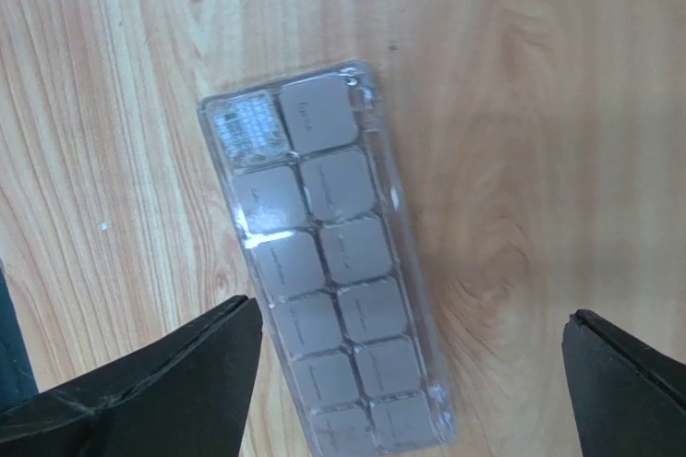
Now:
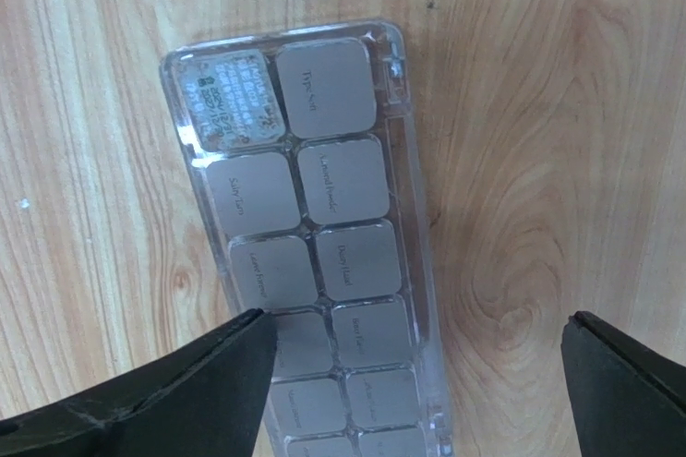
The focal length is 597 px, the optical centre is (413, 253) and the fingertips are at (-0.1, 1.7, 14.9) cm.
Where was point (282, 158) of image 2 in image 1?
[289, 170]
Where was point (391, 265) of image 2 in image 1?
[381, 251]
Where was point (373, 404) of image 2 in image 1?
[379, 375]
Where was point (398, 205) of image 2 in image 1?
[382, 201]
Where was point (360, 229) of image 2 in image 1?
[354, 223]
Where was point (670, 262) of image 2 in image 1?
[620, 238]
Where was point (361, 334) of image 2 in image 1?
[363, 312]
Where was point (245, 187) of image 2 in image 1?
[263, 195]
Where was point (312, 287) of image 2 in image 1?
[320, 273]
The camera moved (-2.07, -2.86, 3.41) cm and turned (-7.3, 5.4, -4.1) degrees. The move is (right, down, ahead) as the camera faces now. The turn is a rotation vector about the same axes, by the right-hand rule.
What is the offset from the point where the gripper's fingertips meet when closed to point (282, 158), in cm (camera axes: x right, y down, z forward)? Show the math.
In image 1: (289, 170)
Lens distortion: small
With the camera's turn undone = (289, 170) rotated by (7.3, -5.4, 4.1) degrees = (234, 76)
Shift in y = 76 − 158 = -82 px
Pixels from centre = 76 − 253 = -177 px
Depth = (focal length × move down − pixels from centre × move ahead) ÷ shift = (597 × (-2.86) − (-177) × 3.41) ÷ (-82) = (-1707.42 − (-603.57)) ÷ (-82) = -1103.85 ÷ (-82) = 13.5 cm
Right of the camera = (x − centre x) × depth ÷ focal length = (282 − 413) × 13.5 ÷ 597 = -3.0 cm
Down from the camera = (y − centre y) × depth ÷ focal length = (158 − 253) × 13.5 ÷ 597 = -2.1 cm
Offset = (right, down, depth) − fingertips = (-3.0, -2.1, 13.5) − (-0.1, 1.7, 14.9) = (-2.9, -3.8, -1.4) cm
Between the fingers? no
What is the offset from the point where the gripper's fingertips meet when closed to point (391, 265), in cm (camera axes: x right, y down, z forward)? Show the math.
In image 1: (381, 251)
Lens distortion: small
With the camera's turn undone = (381, 251) rotated by (7.3, -5.4, 4.1) degrees = (327, 170)
Shift in y = 170 − 265 = -95 px
Pixels from centre = 170 − 253 = -83 px
Depth = (focal length × move down − pixels from centre × move ahead) ÷ shift = (597 × (-2.86) − (-83) × 3.41) ÷ (-95) = (-1707.42 − (-283.03)) ÷ (-95) = -1424.39 ÷ (-95) = 15.0 cm
Right of the camera = (x − centre x) × depth ÷ focal length = (391 − 413) × 15.0 ÷ 597 = -0.6 cm
Down from the camera = (y − centre y) × depth ÷ focal length = (265 − 253) × 15.0 ÷ 597 = 0.3 cm
Offset = (right, down, depth) − fingertips = (-0.6, 0.3, 15.0) − (-0.1, 1.7, 14.9) = (-0.5, -1.4, 0.1) cm
Between the fingers? maybe
